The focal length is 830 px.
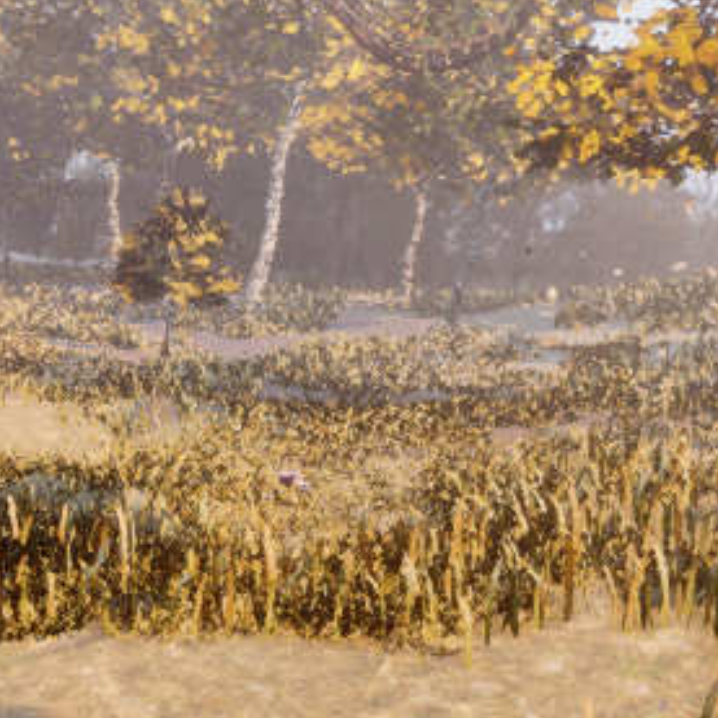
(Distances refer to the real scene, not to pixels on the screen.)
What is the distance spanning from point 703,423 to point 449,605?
1342cm

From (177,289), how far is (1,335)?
30.5 feet

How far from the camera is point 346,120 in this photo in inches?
2371

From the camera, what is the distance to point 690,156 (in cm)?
2190

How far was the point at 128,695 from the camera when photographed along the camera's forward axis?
27.1 feet

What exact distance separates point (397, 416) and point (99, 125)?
6484 centimetres

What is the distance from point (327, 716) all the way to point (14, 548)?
18.2ft

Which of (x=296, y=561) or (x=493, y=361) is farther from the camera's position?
(x=493, y=361)

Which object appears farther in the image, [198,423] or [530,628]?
[198,423]

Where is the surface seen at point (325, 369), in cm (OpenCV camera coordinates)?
(-160, 61, 3553)

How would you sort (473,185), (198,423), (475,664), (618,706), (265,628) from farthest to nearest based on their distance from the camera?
(473,185)
(198,423)
(265,628)
(475,664)
(618,706)

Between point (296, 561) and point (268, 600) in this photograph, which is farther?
point (296, 561)

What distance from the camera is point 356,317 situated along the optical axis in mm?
59955

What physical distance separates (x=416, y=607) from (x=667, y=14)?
14043 millimetres

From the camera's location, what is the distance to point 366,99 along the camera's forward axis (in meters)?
58.9

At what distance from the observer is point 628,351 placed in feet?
113

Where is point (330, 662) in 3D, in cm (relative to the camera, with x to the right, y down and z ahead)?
(-33, 358, 946)

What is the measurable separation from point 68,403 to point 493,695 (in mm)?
20534

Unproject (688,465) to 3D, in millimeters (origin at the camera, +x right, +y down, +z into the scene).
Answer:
(5828, 2127, 16721)

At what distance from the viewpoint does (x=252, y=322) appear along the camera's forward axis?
49799mm

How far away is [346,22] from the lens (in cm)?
4808

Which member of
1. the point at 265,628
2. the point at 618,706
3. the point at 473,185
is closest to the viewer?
the point at 618,706

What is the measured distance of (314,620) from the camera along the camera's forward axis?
1010cm
